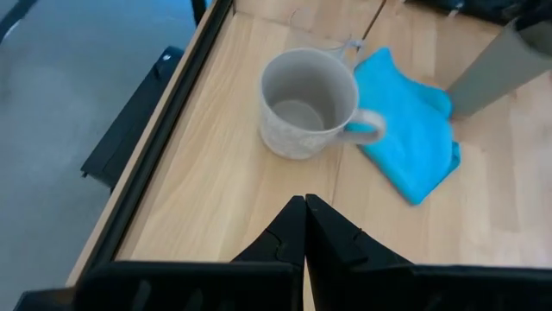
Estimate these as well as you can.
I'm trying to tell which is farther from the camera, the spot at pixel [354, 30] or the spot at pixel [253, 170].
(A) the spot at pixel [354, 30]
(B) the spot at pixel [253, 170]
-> (A) the spot at pixel [354, 30]
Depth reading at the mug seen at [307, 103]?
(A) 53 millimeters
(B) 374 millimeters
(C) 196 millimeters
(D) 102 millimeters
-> (B) 374 millimeters
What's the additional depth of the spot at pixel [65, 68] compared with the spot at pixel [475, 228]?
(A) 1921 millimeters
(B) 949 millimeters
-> (B) 949 millimeters
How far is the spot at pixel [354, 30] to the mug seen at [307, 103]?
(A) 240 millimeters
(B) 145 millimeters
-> (A) 240 millimeters
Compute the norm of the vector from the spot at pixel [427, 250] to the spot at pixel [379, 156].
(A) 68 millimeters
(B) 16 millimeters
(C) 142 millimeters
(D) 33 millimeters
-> (C) 142 millimeters
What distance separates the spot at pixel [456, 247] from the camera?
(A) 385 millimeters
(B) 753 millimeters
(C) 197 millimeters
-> (A) 385 millimeters
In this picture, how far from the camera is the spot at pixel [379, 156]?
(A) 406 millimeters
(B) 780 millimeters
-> (A) 406 millimeters
